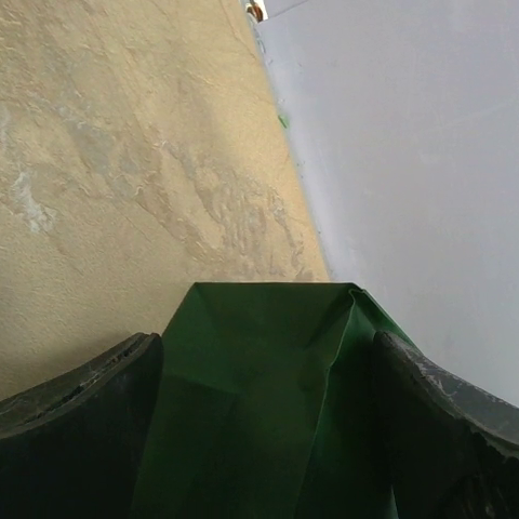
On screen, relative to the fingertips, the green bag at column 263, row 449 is lower.
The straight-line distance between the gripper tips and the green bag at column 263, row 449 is 3 centimeters.
